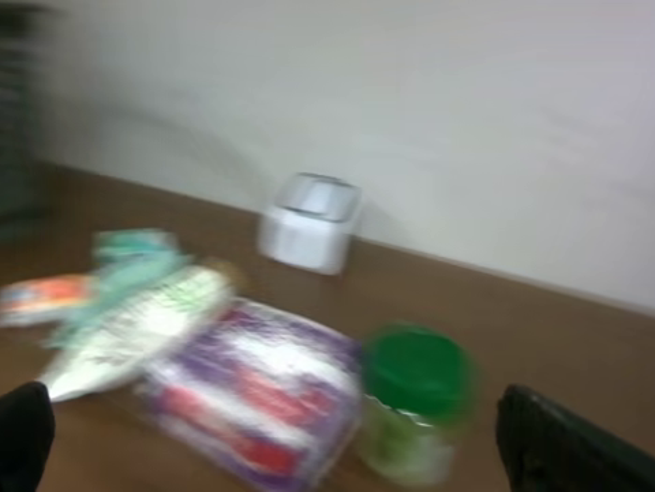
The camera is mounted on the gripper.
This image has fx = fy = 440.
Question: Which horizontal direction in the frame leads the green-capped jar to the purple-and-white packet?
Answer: left

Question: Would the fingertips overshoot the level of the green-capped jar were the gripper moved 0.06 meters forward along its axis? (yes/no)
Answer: No.

